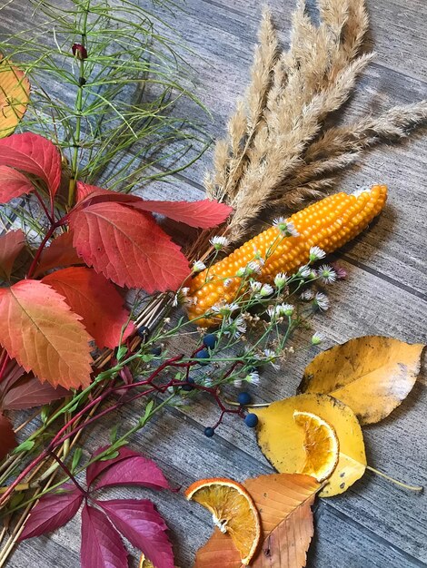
The maximum extent of the dried corn cob at pixel <284, 249> is roughly 16 centimetres.
The red virginia creeper leaf at pixel <127, 247> has a width of 5 centimetres.
The dried orange slice at pixel <230, 512> lies at a distance from the dried corn cob at pixel <284, 249> of about 19 centimetres.
At full length, the red virginia creeper leaf at pixel <127, 247> measures close to 9 centimetres.
The actual distance between the yellow autumn leaf at pixel <365, 375> and the red virginia creeper leaf at pixel <127, 247> is close to 19 centimetres.
